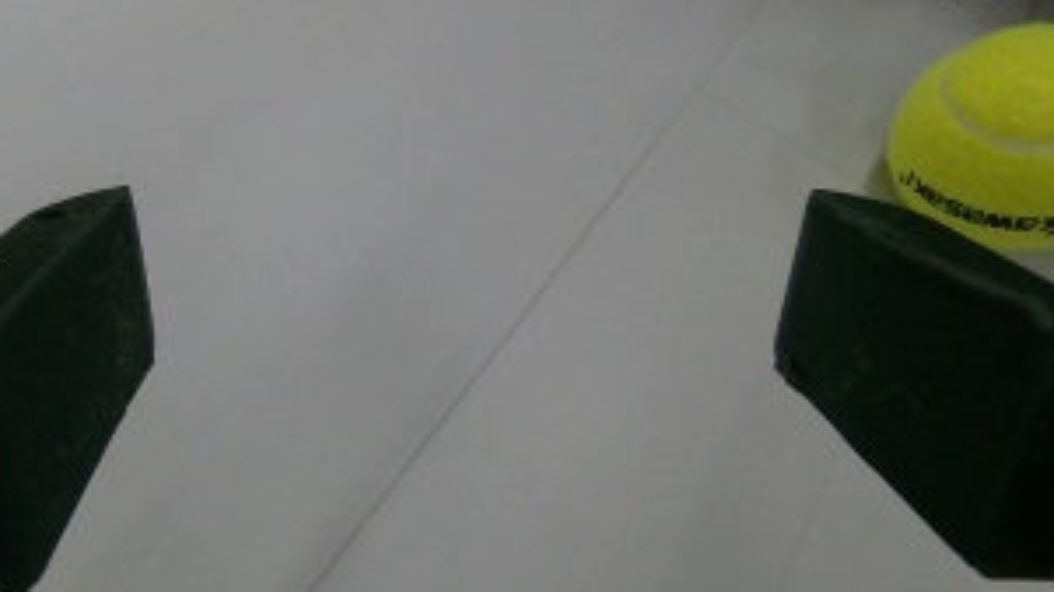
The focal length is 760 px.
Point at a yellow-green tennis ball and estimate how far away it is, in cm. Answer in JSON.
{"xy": [1020, 148], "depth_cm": 20.6}
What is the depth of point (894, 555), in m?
0.20
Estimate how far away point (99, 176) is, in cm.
22.4
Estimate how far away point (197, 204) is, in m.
0.22
